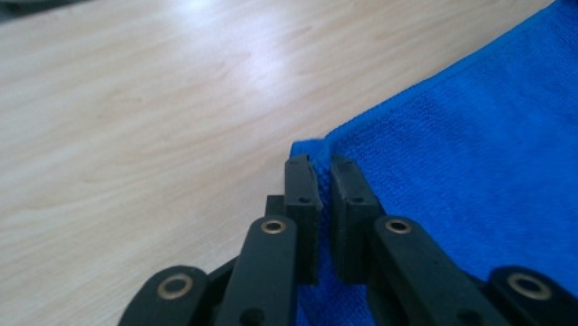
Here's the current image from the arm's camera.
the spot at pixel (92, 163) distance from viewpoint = 18.9 cm
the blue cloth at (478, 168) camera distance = 17.6 cm
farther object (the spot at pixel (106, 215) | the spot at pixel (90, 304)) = the spot at pixel (106, 215)
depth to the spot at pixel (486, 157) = 17.9 cm
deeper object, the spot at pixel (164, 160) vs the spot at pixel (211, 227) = the spot at pixel (164, 160)
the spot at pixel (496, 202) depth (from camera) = 17.0 cm
